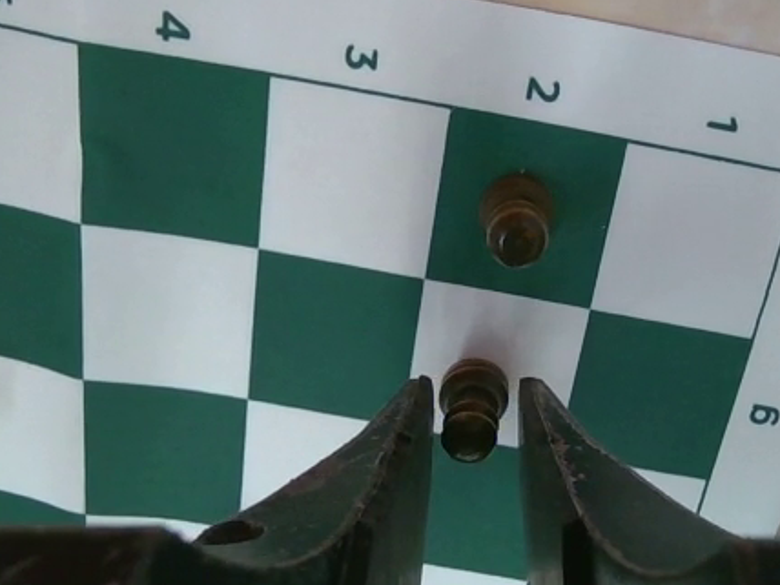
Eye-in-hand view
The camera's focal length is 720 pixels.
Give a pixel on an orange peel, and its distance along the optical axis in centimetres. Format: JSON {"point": null, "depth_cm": null}
